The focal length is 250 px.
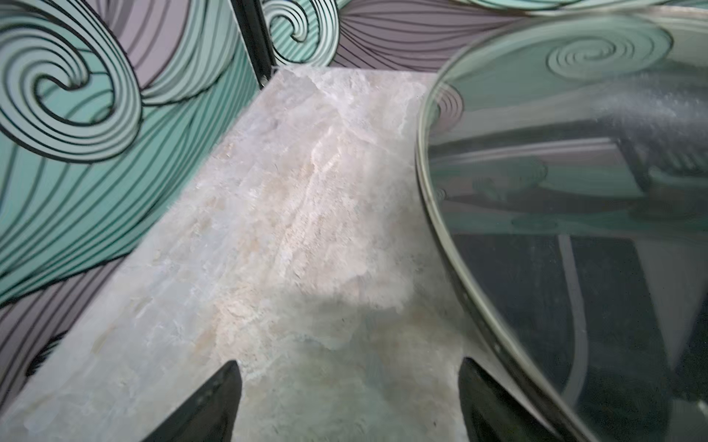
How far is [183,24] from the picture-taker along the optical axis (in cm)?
29.1

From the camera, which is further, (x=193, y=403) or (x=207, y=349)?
(x=207, y=349)

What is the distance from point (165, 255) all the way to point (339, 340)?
0.554 feet

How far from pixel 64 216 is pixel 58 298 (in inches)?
2.68

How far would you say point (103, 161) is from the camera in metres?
0.233

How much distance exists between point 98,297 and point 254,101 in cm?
27.8

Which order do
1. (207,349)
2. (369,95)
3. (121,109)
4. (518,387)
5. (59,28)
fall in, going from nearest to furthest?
1. (518,387)
2. (207,349)
3. (59,28)
4. (121,109)
5. (369,95)

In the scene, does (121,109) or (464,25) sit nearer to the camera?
(121,109)

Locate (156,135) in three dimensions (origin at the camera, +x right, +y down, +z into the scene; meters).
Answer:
(-0.217, -0.095, 0.278)

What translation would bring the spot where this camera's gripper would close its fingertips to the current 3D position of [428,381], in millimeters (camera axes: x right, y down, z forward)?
(45, 33, 45)

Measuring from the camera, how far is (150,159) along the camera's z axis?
0.274 meters

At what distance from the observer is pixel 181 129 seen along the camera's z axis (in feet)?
0.996

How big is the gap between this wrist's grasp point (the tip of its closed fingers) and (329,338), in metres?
0.068

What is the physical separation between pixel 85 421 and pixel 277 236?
0.510ft

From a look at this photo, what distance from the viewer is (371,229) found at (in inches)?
8.06

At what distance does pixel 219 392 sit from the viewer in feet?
0.257

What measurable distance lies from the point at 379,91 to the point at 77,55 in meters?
0.293

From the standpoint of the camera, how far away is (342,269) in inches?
7.37

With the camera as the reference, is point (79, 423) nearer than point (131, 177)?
Yes

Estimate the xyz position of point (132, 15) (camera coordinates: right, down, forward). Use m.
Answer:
(-0.212, -0.193, 0.242)

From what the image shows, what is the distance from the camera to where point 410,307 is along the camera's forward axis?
0.165 m

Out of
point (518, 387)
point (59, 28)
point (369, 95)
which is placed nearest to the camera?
point (518, 387)

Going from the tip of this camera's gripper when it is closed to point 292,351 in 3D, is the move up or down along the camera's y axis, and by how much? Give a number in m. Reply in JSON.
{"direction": "down", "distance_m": 0.025}

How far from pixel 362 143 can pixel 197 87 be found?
23.3 cm

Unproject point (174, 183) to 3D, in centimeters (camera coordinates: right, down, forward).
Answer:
(-21.5, -4.7, 30.3)

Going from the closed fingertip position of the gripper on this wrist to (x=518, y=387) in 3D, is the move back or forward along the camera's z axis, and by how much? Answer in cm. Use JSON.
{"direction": "back", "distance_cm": 3.0}

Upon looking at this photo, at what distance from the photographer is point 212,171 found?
0.275 meters
